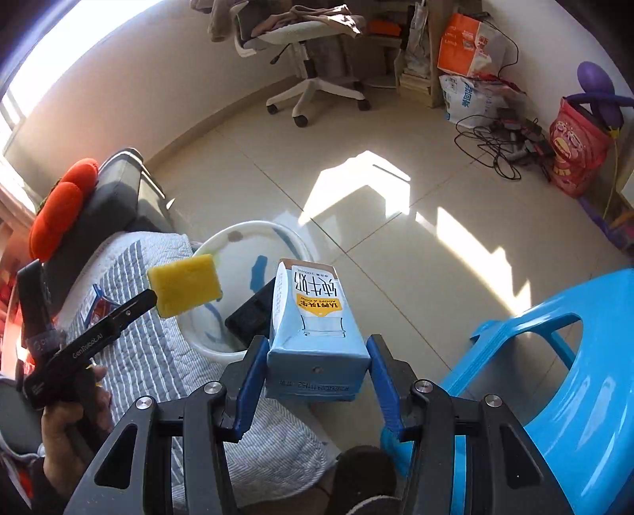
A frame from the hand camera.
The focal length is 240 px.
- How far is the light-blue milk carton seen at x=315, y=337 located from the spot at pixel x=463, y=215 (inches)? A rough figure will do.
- 27in
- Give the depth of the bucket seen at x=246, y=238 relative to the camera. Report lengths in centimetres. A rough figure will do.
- 33cm
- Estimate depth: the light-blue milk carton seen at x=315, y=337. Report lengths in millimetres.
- 109mm
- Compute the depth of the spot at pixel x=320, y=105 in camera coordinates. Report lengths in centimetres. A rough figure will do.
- 107cm
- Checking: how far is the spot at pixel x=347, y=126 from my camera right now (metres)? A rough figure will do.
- 0.92m
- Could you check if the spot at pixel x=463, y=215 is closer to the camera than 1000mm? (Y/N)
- Y
